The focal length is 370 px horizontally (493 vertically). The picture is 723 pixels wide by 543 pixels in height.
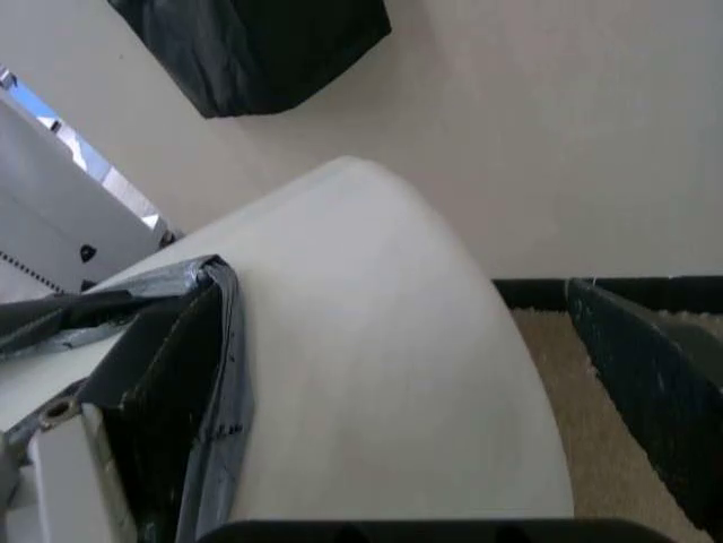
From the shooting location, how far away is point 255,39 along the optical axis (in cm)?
28.5

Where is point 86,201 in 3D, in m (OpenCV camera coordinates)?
(-0.899, -0.178, 1.206)

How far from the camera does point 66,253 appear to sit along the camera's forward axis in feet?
3.819

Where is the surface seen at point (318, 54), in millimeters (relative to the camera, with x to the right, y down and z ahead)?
(-31, -131, 293)

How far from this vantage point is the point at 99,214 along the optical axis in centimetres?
123.4

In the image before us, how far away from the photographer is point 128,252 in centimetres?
129.9

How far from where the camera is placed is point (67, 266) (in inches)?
45.95

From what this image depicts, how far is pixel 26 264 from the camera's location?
3.578ft

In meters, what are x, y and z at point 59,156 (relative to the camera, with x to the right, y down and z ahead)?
(-0.944, -0.277, 1.149)

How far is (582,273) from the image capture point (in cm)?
46.5

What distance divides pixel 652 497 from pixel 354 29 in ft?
1.557

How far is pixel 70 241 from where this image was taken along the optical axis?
46.10 inches

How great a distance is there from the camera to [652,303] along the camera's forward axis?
44.7 centimetres
